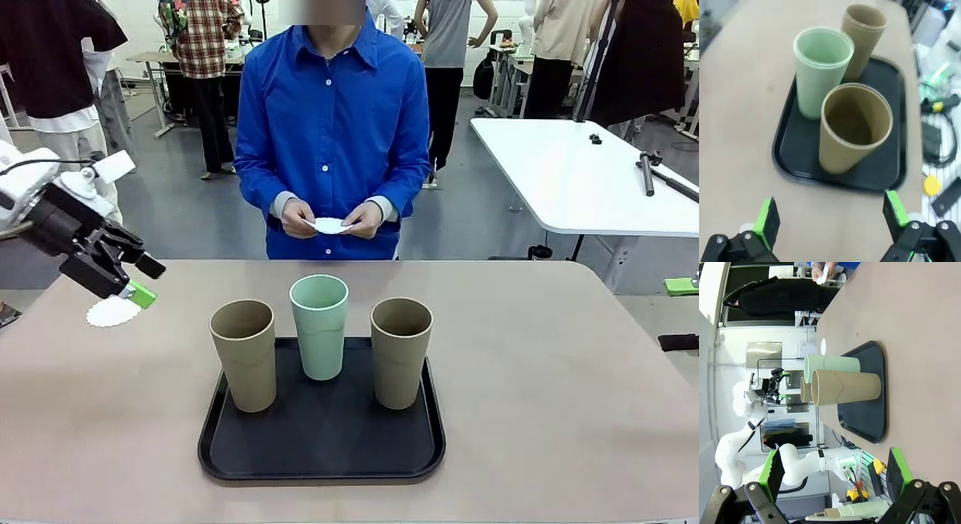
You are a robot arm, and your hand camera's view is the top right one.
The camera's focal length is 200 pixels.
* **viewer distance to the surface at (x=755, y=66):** 16.9 inches
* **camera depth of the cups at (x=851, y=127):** 12.8 inches
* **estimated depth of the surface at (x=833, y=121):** 12.4 inches
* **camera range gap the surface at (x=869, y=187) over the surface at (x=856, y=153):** 4.8 inches
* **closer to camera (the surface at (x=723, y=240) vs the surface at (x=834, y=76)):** the surface at (x=723, y=240)
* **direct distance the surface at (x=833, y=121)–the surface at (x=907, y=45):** 16.7 inches
